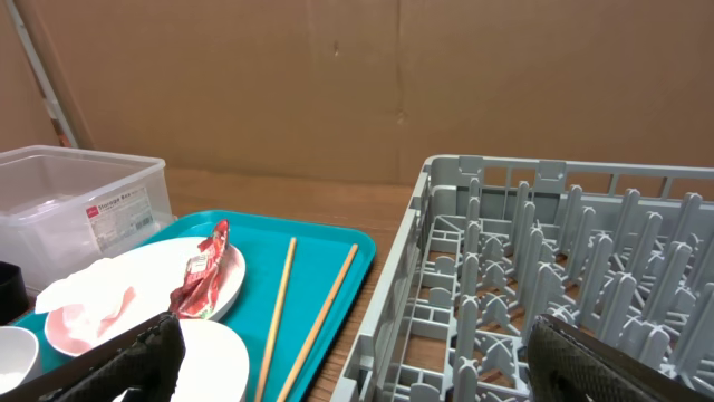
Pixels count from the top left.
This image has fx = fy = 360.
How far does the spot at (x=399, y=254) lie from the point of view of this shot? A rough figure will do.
11in
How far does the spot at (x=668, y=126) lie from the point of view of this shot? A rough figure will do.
19in
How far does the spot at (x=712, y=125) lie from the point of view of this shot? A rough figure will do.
18in
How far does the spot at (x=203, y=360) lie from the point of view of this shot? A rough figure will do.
11in
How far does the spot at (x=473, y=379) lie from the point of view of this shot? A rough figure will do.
7in
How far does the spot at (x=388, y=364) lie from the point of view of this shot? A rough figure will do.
10in
